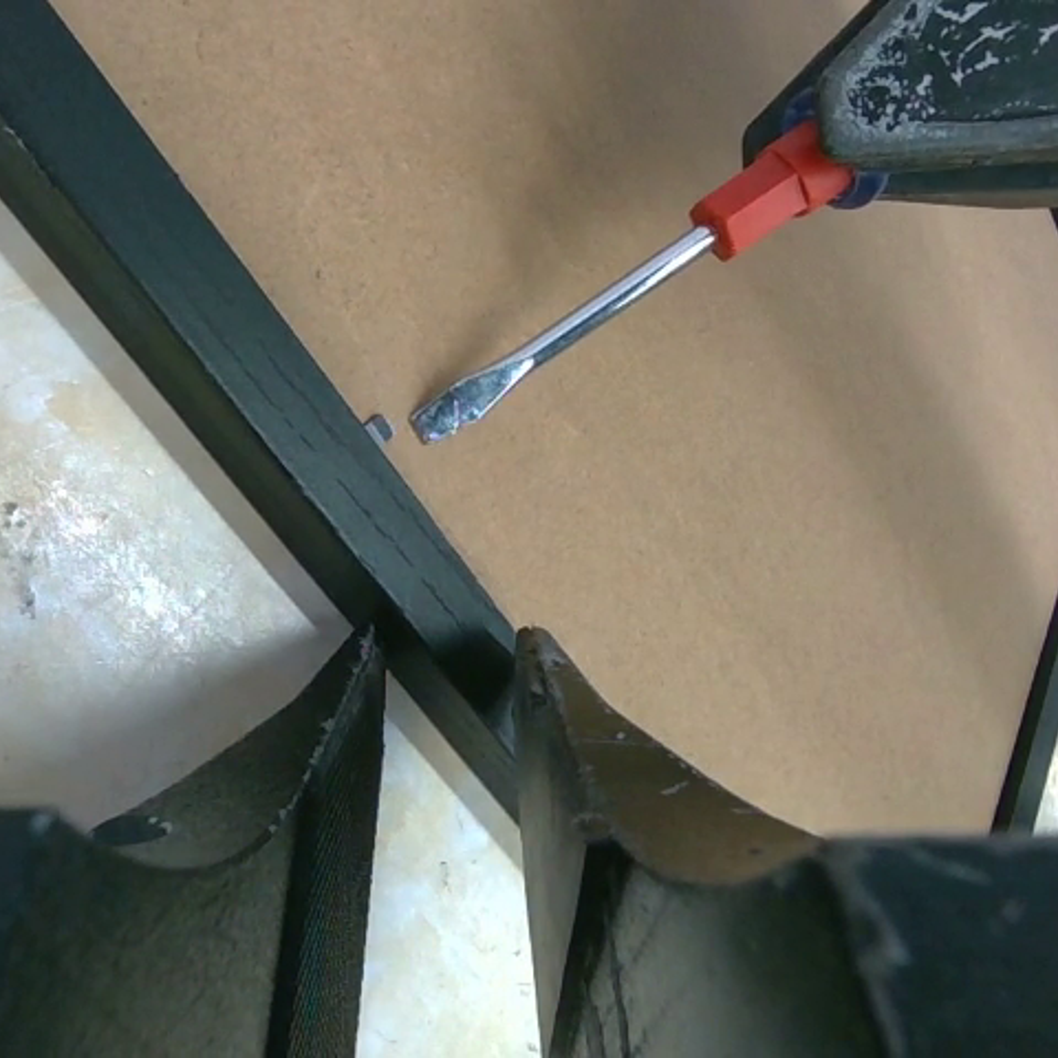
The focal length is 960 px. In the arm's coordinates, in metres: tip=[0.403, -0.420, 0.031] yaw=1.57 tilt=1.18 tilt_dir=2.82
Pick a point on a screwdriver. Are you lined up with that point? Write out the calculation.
Screwdriver: at (792, 181)
Spot straight below the gripper: (447, 652)
Offset right in the picture ~ 0.035 m
Offset up in the picture ~ 0.073 m
Picture right, in the arm's axes = (cos(yaw), sin(yaw)) = (cos(1.57), sin(1.57)) = (0.001, 1.000)
Picture up, in the arm's axes = (-sin(yaw), cos(yaw)) = (-1.000, 0.001)
Move = offset right * picture right + offset up * picture up = 0.035 * (0.001, 1.000) + 0.073 * (-1.000, 0.001) = (-0.073, 0.035) m
Goal = tip + move = (0.403, -0.420) + (-0.073, 0.035) = (0.330, -0.385) m
Length of the move = sqrt((-0.073)**2 + 0.035**2) = 0.081 m
Lined up (within 0.02 m)? 0.081 >= 0.02, so no
